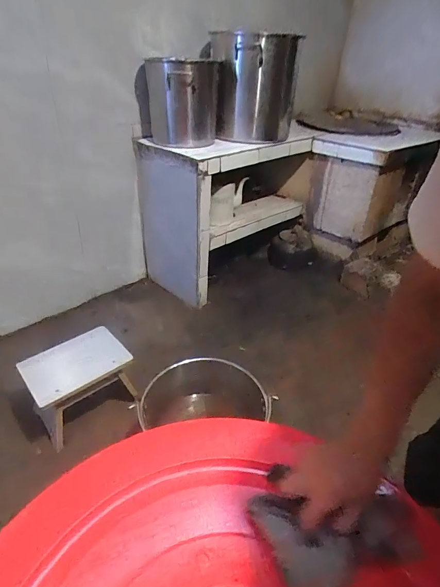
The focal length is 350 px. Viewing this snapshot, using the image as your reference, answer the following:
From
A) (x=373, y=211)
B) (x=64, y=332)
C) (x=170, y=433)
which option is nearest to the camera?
(x=170, y=433)

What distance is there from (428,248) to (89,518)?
1.731ft

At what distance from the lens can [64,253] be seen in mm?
1660

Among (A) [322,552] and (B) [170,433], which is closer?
(A) [322,552]

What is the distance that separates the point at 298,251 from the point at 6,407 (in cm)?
166.9

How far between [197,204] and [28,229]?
0.73 metres

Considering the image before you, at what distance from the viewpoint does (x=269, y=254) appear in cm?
215.1

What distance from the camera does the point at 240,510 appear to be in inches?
18.59

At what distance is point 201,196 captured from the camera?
59.04 inches

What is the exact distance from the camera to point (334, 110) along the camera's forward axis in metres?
2.41

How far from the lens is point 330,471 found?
0.46m

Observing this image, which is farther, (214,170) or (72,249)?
(72,249)

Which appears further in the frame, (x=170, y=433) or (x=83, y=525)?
(x=170, y=433)

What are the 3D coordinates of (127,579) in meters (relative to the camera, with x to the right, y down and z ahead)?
(-0.109, 0.336, 0.409)

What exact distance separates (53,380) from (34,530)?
668 millimetres

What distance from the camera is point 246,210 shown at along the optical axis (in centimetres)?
193.4

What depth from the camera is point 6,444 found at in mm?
1179

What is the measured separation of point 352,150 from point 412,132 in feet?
1.53

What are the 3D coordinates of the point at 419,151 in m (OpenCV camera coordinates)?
(1.043, -0.739, 1.815)

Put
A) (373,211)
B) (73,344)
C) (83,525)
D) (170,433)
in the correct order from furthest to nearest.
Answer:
(373,211) → (73,344) → (170,433) → (83,525)

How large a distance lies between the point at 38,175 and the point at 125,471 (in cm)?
125.2

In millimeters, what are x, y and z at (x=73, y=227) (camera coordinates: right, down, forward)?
(-688, -311, 1630)

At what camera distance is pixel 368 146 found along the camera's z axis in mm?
1881
